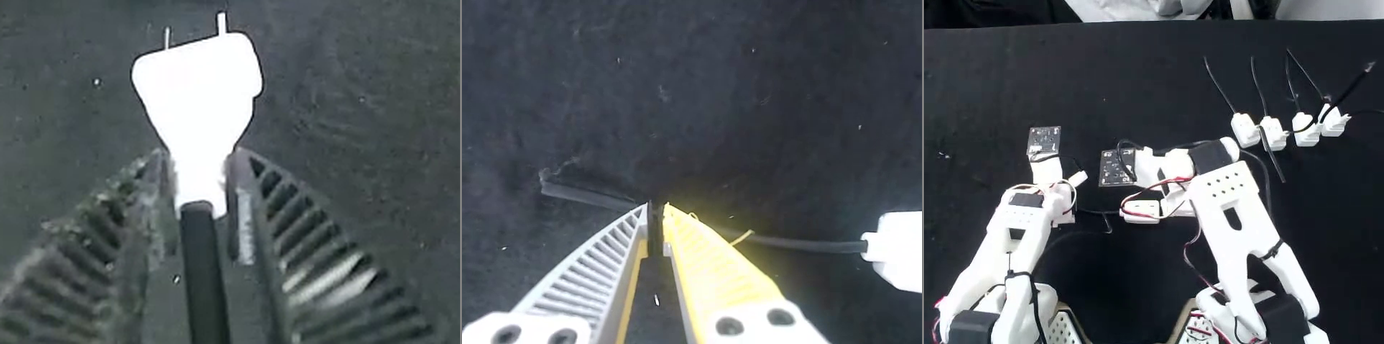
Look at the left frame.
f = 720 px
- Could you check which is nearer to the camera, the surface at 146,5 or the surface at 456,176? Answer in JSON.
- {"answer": "surface at 146,5"}
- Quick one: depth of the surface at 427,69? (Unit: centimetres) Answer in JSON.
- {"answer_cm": 20.7}
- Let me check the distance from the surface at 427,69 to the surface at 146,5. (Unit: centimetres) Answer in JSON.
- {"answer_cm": 8.3}
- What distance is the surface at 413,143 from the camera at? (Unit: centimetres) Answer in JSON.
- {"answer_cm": 22.0}
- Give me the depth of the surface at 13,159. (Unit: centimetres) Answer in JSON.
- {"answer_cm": 20.6}
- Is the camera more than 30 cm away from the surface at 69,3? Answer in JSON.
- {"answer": false}
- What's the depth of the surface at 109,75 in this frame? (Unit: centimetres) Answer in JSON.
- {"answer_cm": 19.7}
